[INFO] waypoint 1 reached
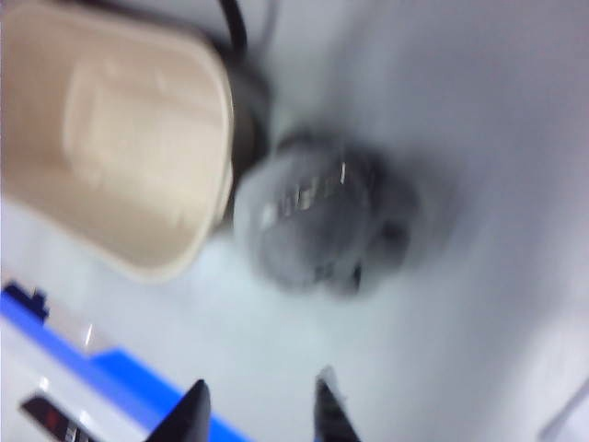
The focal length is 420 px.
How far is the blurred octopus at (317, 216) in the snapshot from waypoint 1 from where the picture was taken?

16.0 cm.

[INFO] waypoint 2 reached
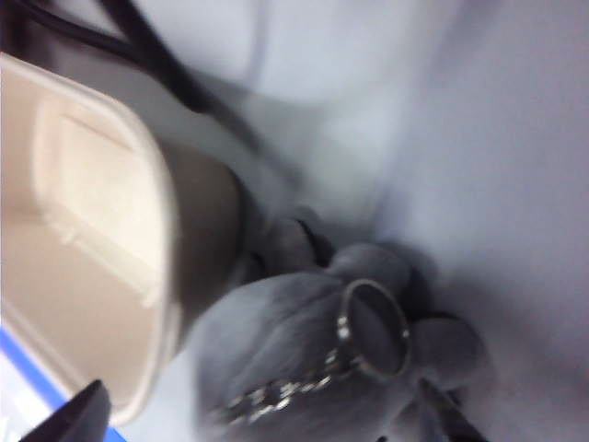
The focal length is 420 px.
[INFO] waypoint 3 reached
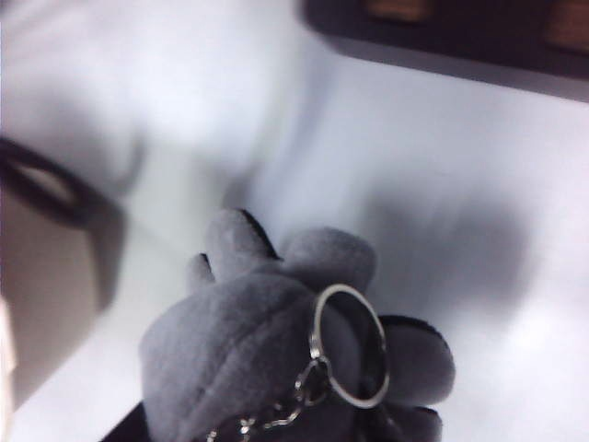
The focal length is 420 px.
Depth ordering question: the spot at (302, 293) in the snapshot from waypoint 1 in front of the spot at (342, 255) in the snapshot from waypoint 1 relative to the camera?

No.

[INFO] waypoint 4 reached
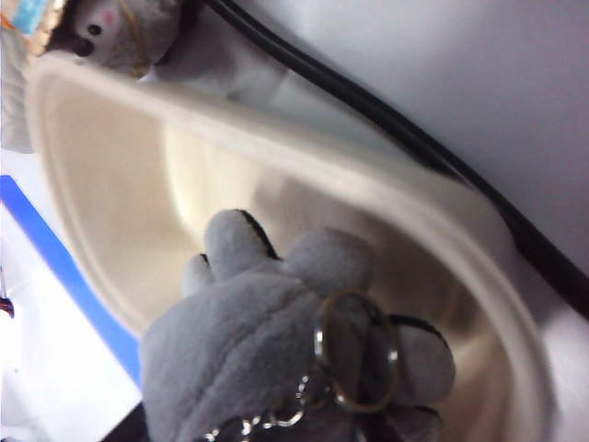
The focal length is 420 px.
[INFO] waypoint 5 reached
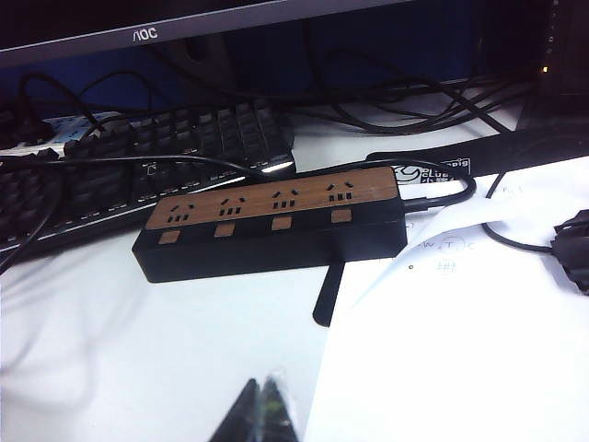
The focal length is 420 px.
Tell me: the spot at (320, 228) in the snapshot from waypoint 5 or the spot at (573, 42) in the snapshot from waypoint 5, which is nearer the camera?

The spot at (320, 228) in the snapshot from waypoint 5.

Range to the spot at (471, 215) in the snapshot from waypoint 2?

11.6 cm.

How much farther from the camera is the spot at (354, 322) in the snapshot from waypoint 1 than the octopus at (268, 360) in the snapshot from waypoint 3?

13.7 cm.

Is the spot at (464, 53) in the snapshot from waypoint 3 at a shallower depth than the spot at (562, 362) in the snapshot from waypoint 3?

Yes.

